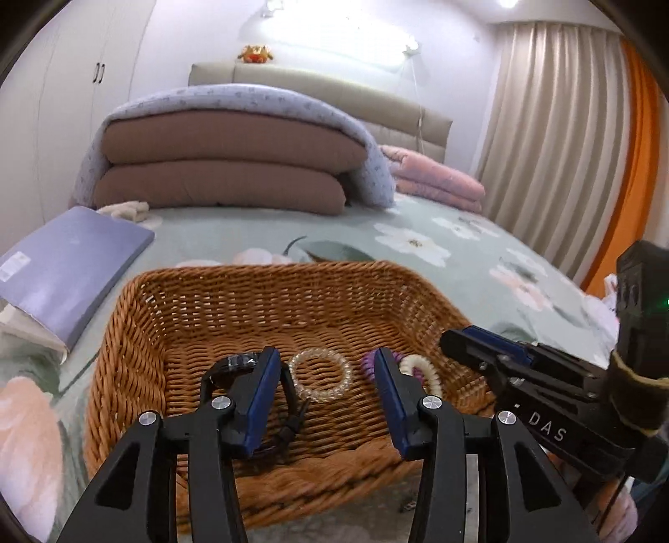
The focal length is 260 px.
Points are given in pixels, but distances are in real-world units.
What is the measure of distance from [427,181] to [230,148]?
3.403ft

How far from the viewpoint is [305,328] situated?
0.25 meters

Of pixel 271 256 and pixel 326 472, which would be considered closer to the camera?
pixel 326 472

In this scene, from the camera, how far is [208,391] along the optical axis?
0.13m

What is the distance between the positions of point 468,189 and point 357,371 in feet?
4.62

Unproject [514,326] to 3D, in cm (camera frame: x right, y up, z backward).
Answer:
(31.1, -6.8, -35.1)

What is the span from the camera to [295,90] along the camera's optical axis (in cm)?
122.5

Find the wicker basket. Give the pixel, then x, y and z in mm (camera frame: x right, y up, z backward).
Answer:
(268, 280), at (-54, 5, -223)

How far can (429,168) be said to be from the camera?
3.742 feet

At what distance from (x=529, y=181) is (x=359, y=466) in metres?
2.12

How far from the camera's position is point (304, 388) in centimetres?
16.9

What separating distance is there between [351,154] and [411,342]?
0.49 m

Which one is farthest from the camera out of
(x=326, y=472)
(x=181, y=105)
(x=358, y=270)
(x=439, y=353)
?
(x=181, y=105)

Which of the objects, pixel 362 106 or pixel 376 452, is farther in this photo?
pixel 362 106

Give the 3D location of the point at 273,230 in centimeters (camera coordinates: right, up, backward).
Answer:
(-10.3, 10.2, -46.3)

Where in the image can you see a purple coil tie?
(368, 364)

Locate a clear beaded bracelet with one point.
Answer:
(321, 375)

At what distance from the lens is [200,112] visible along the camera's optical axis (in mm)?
396

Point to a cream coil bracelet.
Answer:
[426,369]

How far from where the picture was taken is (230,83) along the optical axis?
3.583 feet

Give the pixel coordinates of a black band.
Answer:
(243, 361)

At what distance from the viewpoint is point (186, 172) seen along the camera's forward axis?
0.44m
